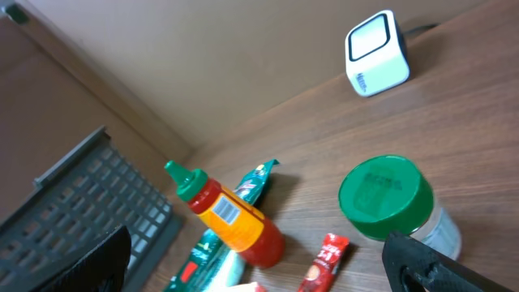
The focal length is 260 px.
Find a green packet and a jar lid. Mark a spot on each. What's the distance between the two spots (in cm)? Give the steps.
Green packet: at (193, 278), depth ≈ 36.9 cm
Jar lid: at (386, 199), depth ≈ 18.8 cm
Difference in the image plane ≈ 23.6 cm
Depth difference = 36.9 - 18.8 = 18.1 cm
Distance = √(difference in the image plane² + depth difference²) = √(23.6² + 18.1²) = 29.7 cm
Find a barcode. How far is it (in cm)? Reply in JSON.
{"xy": [225, 210], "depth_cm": 30.2}
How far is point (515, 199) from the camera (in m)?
0.211
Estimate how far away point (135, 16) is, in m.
0.764
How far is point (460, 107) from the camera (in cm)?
31.6
